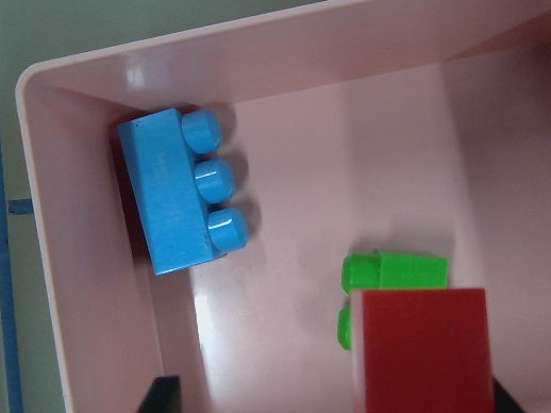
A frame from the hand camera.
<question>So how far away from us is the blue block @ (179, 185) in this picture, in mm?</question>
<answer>297 mm</answer>
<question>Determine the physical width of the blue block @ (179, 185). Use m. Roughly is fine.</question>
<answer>0.06 m</answer>
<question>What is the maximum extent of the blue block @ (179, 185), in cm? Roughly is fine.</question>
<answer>9 cm</answer>
